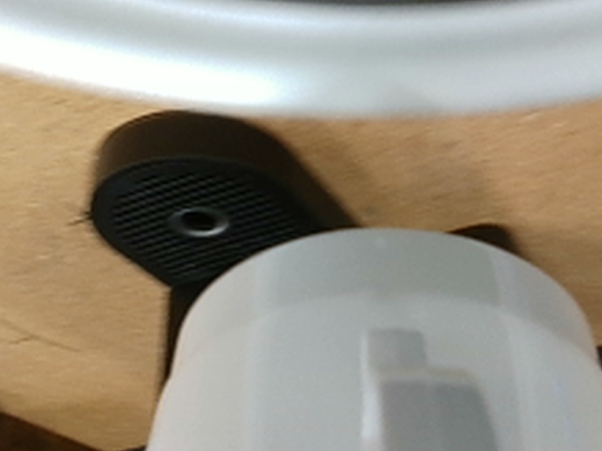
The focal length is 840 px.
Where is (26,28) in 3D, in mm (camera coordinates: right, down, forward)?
(-42, -30, 130)

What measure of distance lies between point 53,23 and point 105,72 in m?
0.010

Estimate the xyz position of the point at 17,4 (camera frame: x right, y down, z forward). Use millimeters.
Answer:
(-43, -33, 129)

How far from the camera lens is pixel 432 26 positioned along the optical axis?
13.4 centimetres

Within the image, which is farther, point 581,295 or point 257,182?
point 581,295

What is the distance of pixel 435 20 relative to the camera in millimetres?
135

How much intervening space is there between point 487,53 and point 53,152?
36.0 centimetres

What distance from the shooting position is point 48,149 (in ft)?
1.482

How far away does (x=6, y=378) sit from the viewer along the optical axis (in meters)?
0.703

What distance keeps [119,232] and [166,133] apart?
75mm

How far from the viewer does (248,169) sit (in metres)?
0.415

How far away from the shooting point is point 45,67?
0.132 metres

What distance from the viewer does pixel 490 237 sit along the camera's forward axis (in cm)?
50.5

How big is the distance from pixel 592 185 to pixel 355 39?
1.232 feet

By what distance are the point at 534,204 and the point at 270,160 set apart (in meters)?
0.169

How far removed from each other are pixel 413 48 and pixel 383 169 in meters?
0.331

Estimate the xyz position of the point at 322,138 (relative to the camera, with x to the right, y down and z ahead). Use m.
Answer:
(0.012, -0.046, 0.443)

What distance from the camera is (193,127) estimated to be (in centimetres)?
41.8

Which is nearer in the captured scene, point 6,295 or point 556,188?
point 556,188

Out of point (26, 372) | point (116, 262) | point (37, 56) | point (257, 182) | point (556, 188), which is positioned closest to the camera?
point (37, 56)

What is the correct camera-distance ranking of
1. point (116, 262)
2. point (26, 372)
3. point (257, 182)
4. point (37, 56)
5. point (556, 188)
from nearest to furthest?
point (37, 56)
point (257, 182)
point (556, 188)
point (116, 262)
point (26, 372)

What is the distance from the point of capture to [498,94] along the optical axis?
0.134 meters

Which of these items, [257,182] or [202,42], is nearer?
[202,42]
